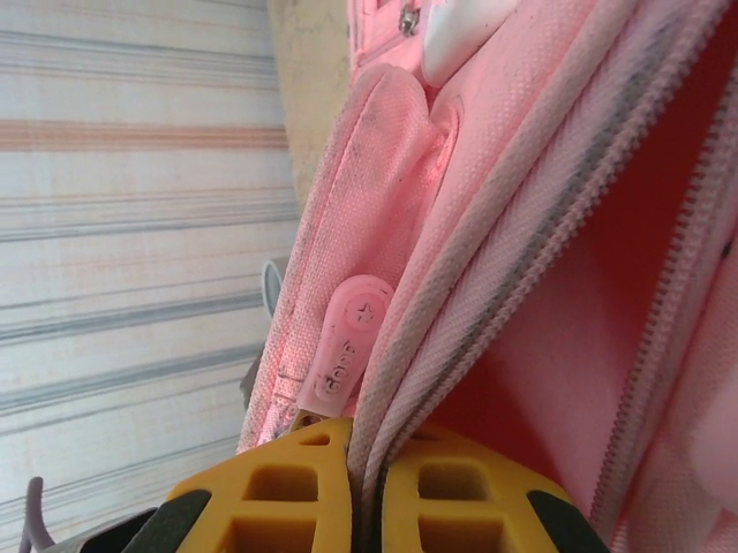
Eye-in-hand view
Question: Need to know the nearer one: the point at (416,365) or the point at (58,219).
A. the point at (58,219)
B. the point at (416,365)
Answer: B. the point at (416,365)

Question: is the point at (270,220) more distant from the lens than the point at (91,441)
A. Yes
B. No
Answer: A. Yes

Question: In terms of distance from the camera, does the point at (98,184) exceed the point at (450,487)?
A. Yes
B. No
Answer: A. Yes

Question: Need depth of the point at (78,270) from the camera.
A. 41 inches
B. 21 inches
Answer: B. 21 inches

